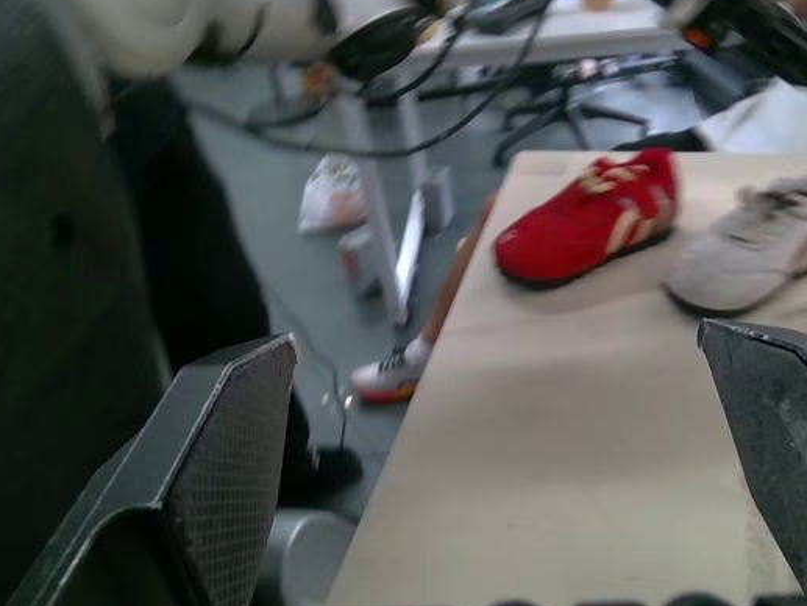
the red shoe at column 618, row 210 end-to-end length ... 152 millimeters.
the small shoe at column 792, row 228 camera range ... 396 millimeters.
camera-to-red shoe at column 618, row 210 distance ... 453 millimeters.
